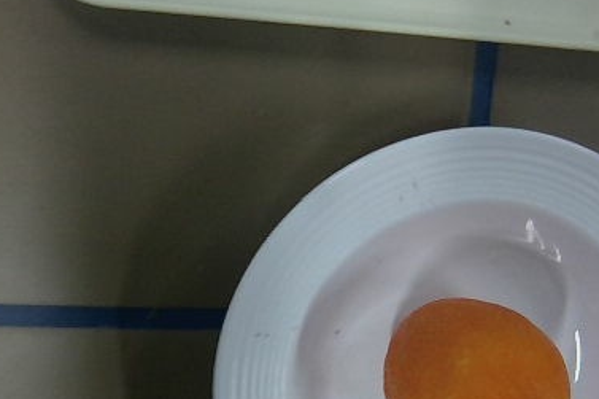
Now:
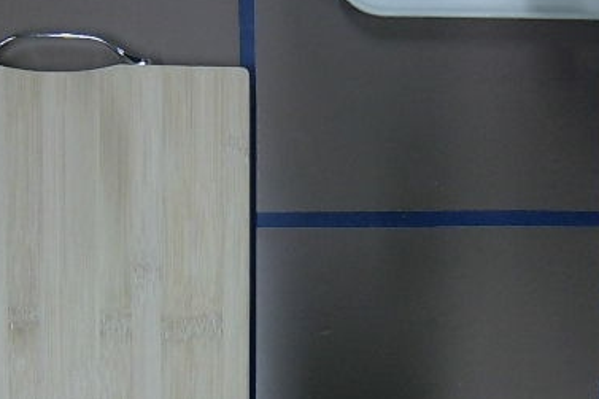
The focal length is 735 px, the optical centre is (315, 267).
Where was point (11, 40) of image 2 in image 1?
out of view
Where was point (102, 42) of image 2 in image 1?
out of view
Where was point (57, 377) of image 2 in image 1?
out of view
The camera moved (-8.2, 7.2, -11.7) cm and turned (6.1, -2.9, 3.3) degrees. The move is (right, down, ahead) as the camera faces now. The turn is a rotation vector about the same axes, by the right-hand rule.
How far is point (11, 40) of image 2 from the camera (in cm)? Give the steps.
In image 1: out of view, so can't triangulate
Depth ≈ 45.1 cm
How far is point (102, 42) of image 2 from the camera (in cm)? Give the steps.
In image 1: out of view, so can't triangulate
Depth ≈ 45.3 cm
